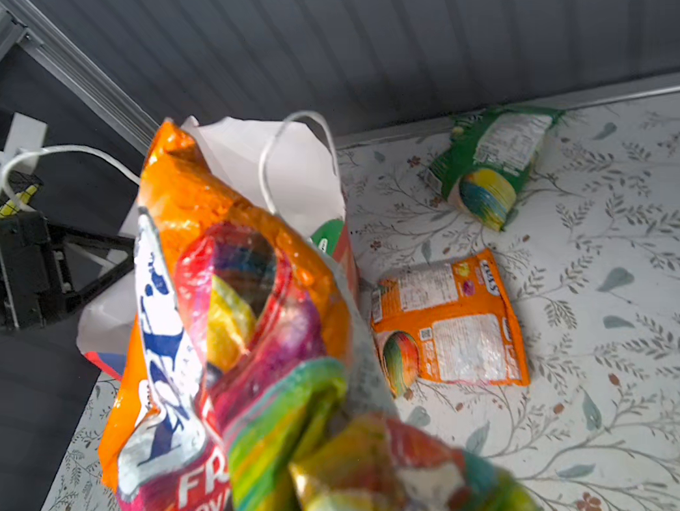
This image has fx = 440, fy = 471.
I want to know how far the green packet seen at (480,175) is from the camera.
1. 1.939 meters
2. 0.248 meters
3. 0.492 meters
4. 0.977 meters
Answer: 3.
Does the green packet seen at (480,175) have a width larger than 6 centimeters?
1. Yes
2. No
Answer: 1.
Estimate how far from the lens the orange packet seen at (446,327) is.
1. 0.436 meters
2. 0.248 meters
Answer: 1.
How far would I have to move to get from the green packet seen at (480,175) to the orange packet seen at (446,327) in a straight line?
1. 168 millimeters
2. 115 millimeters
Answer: 1.
